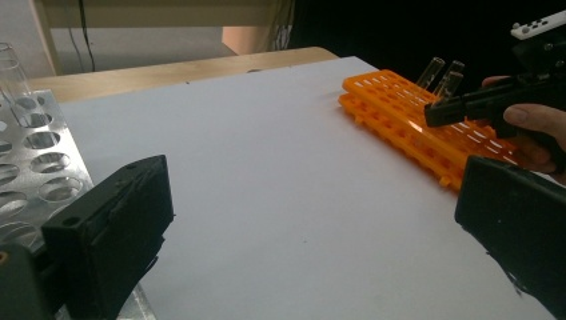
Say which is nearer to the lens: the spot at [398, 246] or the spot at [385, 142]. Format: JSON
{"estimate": "spot at [398, 246]"}
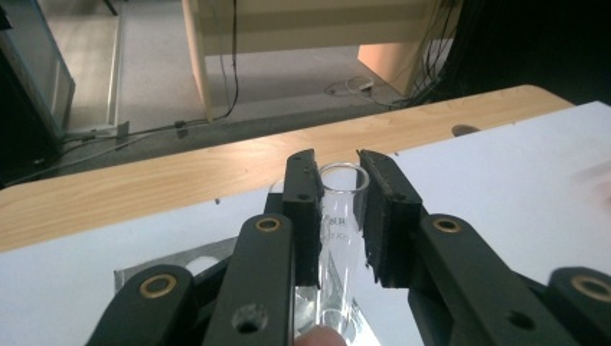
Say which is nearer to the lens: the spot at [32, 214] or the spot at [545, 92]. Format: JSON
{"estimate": "spot at [32, 214]"}
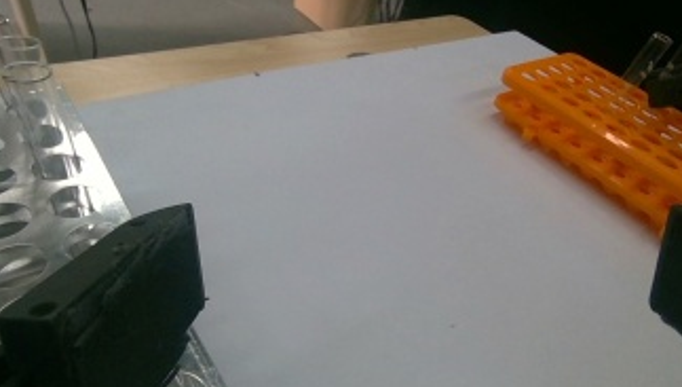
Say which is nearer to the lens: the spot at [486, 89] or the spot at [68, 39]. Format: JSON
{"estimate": "spot at [486, 89]"}
